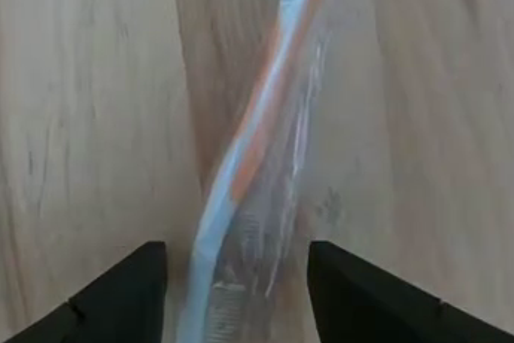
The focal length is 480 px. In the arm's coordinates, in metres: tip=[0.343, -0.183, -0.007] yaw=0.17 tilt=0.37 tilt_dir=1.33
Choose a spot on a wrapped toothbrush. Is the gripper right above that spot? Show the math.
Wrapped toothbrush: at (252, 184)
Spot straight below the gripper: (233, 257)
Offset right in the picture ≈ 0.003 m
Offset up in the picture ≈ 0.017 m
Picture right, in the arm's axes = (cos(yaw), sin(yaw)) = (cos(0.17), sin(0.17)) = (0.986, 0.169)
Picture up, in the arm's axes = (-sin(yaw), cos(yaw)) = (-0.169, 0.986)
Move = offset right × picture right + offset up × picture up = 0.003 × (0.986, 0.169) + 0.017 × (-0.169, 0.986) = (0.000, 0.017) m
New position = tip + move = (0.343, -0.183) + (0.000, 0.017) = (0.343, -0.166) m
Length of the move = √(0.000² + 0.017²) = 0.017 m
Lined up (within 0.02 m)? 0.017 < 0.02, so yes
